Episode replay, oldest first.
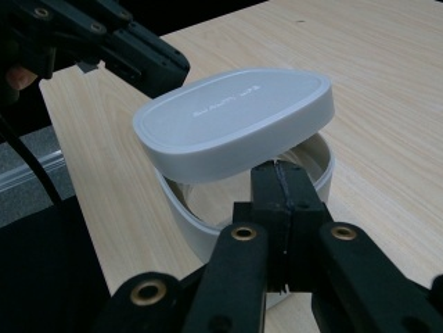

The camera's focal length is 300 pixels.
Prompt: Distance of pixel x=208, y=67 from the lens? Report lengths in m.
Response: 0.397

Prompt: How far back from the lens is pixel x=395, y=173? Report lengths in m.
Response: 0.241

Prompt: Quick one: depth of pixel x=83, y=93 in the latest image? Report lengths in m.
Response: 0.387

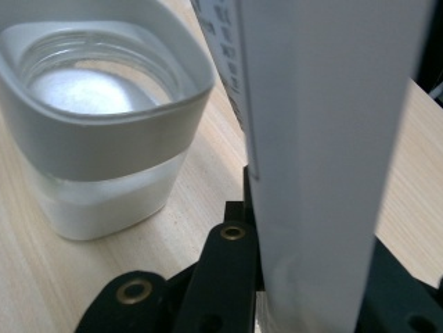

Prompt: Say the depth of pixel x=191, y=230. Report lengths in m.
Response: 0.197

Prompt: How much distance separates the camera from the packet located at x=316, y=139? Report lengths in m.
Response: 0.045

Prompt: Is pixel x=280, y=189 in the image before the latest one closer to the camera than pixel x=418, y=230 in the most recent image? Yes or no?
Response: yes

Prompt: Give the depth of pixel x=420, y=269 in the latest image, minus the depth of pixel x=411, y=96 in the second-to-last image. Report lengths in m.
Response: -0.062

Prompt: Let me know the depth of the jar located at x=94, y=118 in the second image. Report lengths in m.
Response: 0.095

